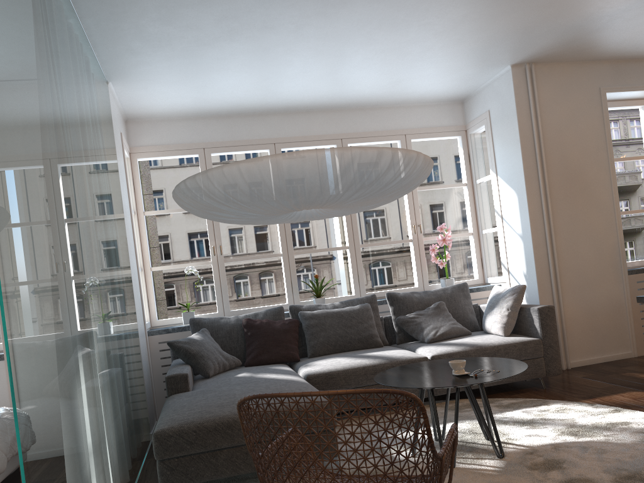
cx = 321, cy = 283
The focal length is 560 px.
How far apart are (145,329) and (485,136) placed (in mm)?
48313

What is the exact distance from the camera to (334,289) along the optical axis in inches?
2309

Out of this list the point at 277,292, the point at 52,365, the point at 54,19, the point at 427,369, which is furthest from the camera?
the point at 277,292

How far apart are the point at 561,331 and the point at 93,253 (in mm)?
4063

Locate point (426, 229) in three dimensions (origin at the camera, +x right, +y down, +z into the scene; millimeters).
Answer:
(10180, -5291, 54397)

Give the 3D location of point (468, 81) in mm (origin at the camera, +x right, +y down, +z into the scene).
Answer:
(1405, -1931, 5321)

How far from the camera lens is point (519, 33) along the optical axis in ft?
14.2

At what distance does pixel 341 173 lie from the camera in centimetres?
256

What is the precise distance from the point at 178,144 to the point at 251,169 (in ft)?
10.2

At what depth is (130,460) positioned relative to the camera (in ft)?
10.6

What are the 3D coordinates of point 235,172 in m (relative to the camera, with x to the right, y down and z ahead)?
(-0.39, -0.51, 2.53)

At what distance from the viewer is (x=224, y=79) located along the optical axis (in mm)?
4532

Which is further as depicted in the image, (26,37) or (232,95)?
(232,95)

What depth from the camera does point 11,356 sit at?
4.97ft

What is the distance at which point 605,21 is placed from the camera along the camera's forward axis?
429 centimetres

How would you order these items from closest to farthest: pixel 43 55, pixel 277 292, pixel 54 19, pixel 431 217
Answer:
pixel 43 55, pixel 54 19, pixel 431 217, pixel 277 292

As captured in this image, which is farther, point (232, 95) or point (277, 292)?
point (277, 292)

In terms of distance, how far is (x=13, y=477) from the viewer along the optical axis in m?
3.44

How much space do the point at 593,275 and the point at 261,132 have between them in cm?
343

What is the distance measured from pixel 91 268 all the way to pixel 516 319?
330 centimetres

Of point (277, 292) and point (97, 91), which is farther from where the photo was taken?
point (277, 292)

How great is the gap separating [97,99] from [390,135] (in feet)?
10.0

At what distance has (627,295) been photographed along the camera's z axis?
5.20 m
